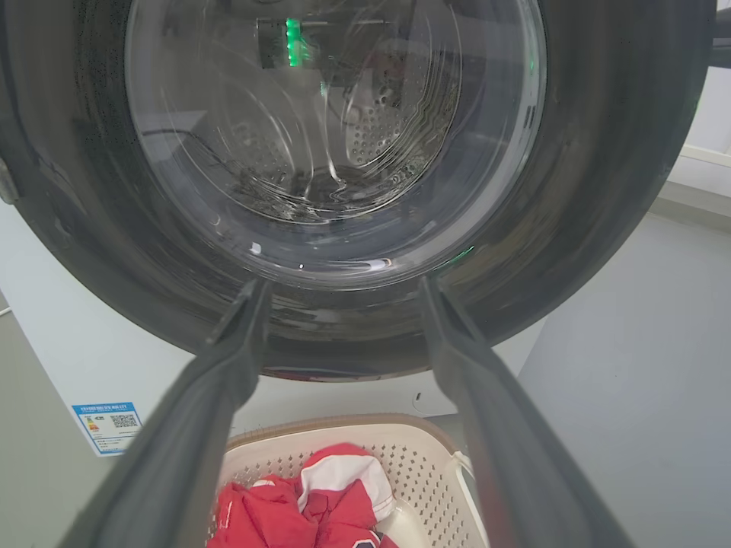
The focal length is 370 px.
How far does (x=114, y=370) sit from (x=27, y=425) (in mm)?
315

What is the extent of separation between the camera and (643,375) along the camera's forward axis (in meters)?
0.74

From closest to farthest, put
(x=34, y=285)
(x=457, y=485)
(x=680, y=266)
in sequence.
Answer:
1. (x=34, y=285)
2. (x=457, y=485)
3. (x=680, y=266)

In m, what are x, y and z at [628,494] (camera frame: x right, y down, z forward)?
(0.390, 0.328, 0.546)

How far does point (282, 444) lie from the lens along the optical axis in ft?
1.41

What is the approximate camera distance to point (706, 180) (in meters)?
1.51

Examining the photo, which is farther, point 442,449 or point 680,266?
point 680,266

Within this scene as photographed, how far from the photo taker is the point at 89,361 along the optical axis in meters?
0.39

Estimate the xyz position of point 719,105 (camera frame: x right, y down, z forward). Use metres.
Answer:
(1.364, -0.651, 1.365)

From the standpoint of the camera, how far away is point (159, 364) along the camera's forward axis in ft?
1.35

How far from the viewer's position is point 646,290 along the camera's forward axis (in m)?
0.98

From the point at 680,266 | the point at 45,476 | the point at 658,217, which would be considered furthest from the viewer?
the point at 658,217

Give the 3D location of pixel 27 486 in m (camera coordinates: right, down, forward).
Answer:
(-0.458, 0.290, 0.485)

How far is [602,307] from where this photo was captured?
0.91 metres

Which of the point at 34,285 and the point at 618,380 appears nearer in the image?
the point at 34,285

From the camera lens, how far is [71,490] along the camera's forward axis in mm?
488

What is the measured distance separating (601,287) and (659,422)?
0.41m

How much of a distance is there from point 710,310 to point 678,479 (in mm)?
575

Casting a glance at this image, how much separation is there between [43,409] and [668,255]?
158.5 centimetres

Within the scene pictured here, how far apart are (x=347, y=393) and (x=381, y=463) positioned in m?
0.10

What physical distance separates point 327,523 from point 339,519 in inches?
0.54

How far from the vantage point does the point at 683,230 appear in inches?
51.12

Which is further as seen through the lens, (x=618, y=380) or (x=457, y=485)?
(x=618, y=380)
